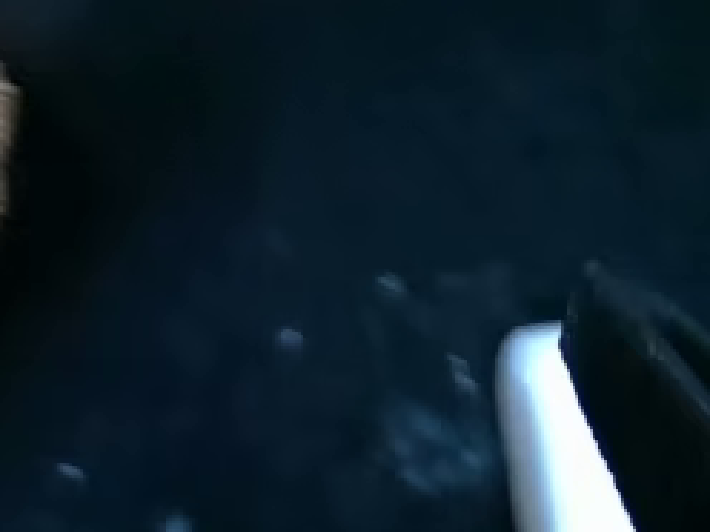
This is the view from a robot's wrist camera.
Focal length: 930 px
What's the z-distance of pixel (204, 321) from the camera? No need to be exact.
27 centimeters
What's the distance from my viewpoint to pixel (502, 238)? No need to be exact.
31 centimeters
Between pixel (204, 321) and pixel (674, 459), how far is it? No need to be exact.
18 centimeters
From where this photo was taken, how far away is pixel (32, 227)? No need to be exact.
26 centimeters
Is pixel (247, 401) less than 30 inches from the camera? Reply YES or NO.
YES
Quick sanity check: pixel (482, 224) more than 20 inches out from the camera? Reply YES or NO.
NO
